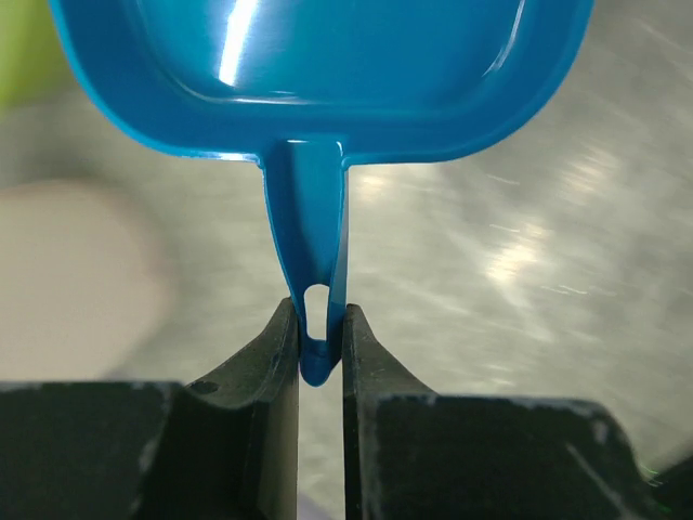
<question>Give me the difference in range between the point at (512, 382) and the dustpan at (325, 65), the first being farther.</question>
<answer>192 millimetres.</answer>
<question>Give me the difference in range between the point at (157, 342) and the point at (75, 195), the first being farther.</question>
<answer>105 millimetres.</answer>
<question>Give me the difference in range between the point at (341, 223) and the point at (459, 473), the first being farther.</question>
<answer>86 millimetres.</answer>
<question>Give me the difference in range between the point at (602, 34) and the point at (336, 198), the first being farther.</question>
<answer>91 millimetres.</answer>
